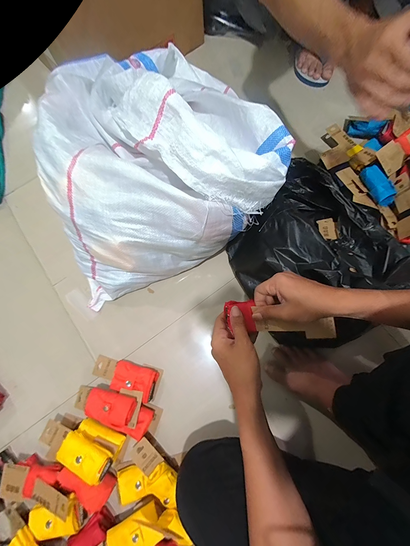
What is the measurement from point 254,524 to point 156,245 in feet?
1.440

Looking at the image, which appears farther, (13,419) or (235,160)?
(13,419)

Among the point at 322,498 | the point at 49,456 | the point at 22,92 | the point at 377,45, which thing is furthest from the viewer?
the point at 22,92

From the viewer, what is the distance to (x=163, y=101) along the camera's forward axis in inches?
14.26

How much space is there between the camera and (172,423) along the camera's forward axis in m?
0.506

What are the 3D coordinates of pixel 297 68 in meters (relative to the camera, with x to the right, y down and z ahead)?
(0.295, -0.654, 0.726)

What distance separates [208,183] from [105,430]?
551mm

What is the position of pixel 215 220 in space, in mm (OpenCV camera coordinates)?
(19, -96, 417)

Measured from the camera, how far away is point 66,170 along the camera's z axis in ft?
1.395

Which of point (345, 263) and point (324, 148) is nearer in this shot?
point (345, 263)

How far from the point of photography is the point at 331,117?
66.9 centimetres

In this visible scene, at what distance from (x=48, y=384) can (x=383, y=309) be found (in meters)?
0.685

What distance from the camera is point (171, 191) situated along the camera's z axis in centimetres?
38.5

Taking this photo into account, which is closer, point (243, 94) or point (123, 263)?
point (123, 263)

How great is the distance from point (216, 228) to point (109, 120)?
288 mm

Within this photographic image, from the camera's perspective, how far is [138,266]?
490mm

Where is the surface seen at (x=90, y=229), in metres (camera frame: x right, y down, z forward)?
(-0.221, -0.084, 0.439)

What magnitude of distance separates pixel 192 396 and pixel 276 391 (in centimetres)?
19.4

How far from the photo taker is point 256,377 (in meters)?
0.345

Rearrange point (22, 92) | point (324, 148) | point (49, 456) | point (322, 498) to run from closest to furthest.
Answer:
point (322, 498), point (49, 456), point (324, 148), point (22, 92)

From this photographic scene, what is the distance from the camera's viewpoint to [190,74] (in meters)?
0.624

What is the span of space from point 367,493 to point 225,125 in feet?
2.623

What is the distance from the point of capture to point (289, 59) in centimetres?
72.2
